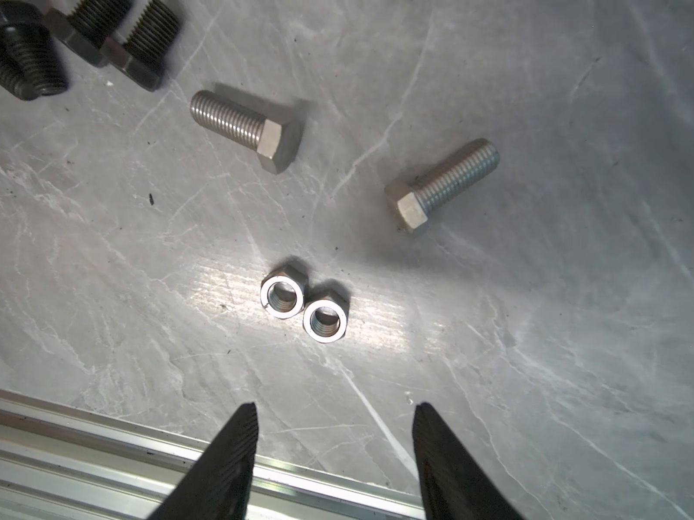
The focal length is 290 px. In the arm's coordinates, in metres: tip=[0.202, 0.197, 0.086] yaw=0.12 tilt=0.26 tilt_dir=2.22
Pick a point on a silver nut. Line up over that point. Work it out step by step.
Silver nut: at (325, 311)
Going straight down, the gripper lands at: (348, 324)
Gap right in the image ≈ -0.014 m
Gap up in the image ≈ 0.001 m
Image right, in the arm's axes = (cos(yaw), sin(yaw)) = (cos(0.12), sin(0.12)) = (0.993, 0.120)
Image up, in the arm's axes = (-sin(yaw), cos(yaw)) = (-0.120, 0.993)
Move = gap right × image right + gap up × image up = -0.014 × (0.993, 0.120) + 0.001 × (-0.120, 0.993) = (-0.014, -0.001) m
Target = tip + move = (0.202, 0.197) + (-0.014, -0.001) = (0.188, 0.196) m
Distance to move = √((-0.014)² + (-0.001)²) = 0.014 m
Already lined up (within 0.02 m)? 0.014 < 0.02, so yes
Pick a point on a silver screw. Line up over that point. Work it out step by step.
Silver screw: at (415, 199)
Going straight down, the gripper lands at: (348, 324)
Gap right in the image ≈ 0.030 m
Gap up in the image ≈ 0.062 m
Image right, in the arm's axes = (cos(yaw), sin(yaw)) = (cos(0.12), sin(0.12)) = (0.993, 0.120)
Image up, in the arm's axes = (-sin(yaw), cos(yaw)) = (-0.120, 0.993)
Move = gap right × image right + gap up × image up = 0.030 × (0.993, 0.120) + 0.062 × (-0.120, 0.993) = (0.022, 0.065) m
Target = tip + move = (0.202, 0.197) + (0.022, 0.065) = (0.224, 0.262) m
Distance to move = √(0.022² + 0.065²) = 0.069 m
Already lined up (within 0.02 m)? 0.069 ≥ 0.02, so no
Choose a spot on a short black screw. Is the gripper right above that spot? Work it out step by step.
Short black screw: at (10, 18)
Going straight down, the gripper lands at: (348, 324)
Gap right in the image ≈ -0.153 m
Gap up in the image ≈ 0.136 m
Image right, in the arm's axes = (cos(yaw), sin(yaw)) = (cos(0.12), sin(0.12)) = (0.993, 0.120)
Image up, in the arm's axes = (-sin(yaw), cos(yaw)) = (-0.120, 0.993)
Move = gap right × image right + gap up × image up = -0.153 × (0.993, 0.120) + 0.136 × (-0.120, 0.993) = (-0.168, 0.117) m
Target = tip + move = (0.202, 0.197) + (-0.168, 0.117) = (0.034, 0.314) m
Distance to move = √((-0.168)² + 0.117²) = 0.205 m
Lined up (within 0.02 m)? 0.205 ≥ 0.02, so no
